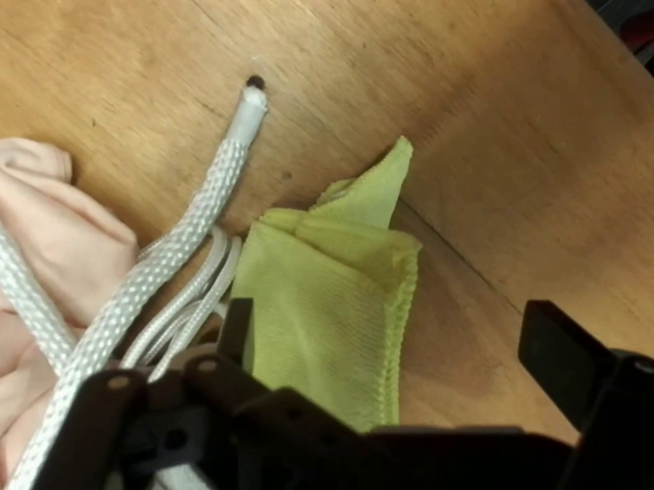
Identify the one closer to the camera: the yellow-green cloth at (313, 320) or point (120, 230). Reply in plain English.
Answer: Depth-wise, of the yellow-green cloth at (313, 320) and point (120, 230), the nearer is the yellow-green cloth at (313, 320).
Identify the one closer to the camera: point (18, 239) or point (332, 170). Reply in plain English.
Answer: Depth-wise, of point (18, 239) and point (332, 170), the nearer is point (18, 239).
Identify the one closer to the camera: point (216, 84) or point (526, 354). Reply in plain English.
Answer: Depth-wise, of point (216, 84) and point (526, 354), the nearer is point (526, 354).
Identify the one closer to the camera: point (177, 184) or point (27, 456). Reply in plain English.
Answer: Depth-wise, of point (177, 184) and point (27, 456), the nearer is point (27, 456).
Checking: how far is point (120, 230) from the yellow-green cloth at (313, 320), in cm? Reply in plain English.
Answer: A straight line from point (120, 230) to the yellow-green cloth at (313, 320) would be 10.6 cm long.
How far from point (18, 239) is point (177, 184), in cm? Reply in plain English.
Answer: The distance from point (177, 184) to point (18, 239) is 7.9 cm.
